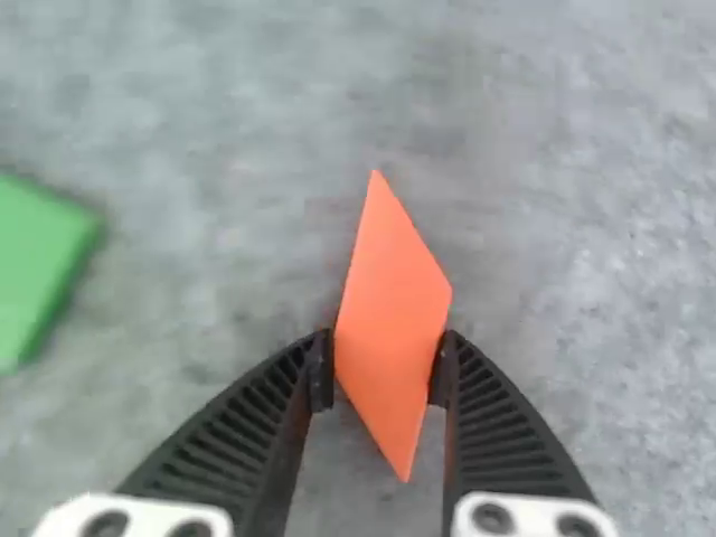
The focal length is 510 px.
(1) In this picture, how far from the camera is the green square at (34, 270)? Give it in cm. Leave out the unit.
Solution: 10.4
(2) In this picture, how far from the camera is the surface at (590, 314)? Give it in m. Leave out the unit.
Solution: 0.154
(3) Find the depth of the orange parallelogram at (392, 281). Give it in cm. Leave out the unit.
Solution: 12.5
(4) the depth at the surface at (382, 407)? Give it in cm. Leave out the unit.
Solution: 12.5
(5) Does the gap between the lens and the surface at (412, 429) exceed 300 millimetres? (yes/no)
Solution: no
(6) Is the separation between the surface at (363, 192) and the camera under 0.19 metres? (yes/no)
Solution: yes
